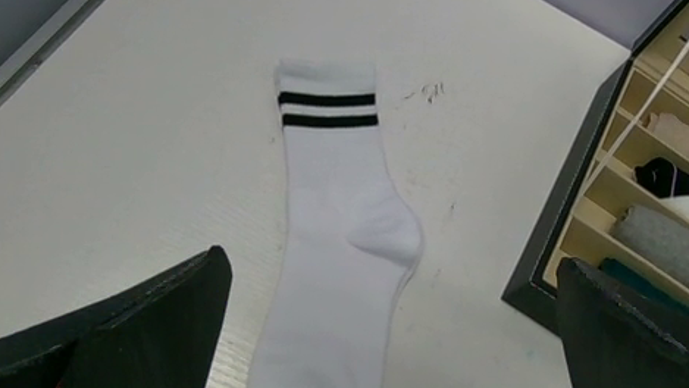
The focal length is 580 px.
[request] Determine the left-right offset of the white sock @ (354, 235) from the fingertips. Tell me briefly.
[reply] Approximately 3.7 cm to the left.
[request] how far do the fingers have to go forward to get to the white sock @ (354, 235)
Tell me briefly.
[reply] About 15.2 cm, forward only.
